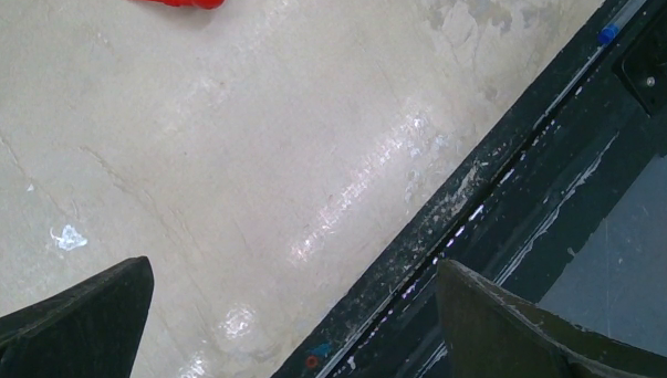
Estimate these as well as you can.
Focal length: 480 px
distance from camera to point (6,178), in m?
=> 0.299m
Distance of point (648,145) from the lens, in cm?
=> 48.8cm
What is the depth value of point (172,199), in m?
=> 0.336m
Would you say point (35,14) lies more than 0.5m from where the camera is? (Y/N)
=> N
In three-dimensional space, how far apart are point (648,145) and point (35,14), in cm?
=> 54.8cm
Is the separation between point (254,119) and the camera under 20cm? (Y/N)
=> N
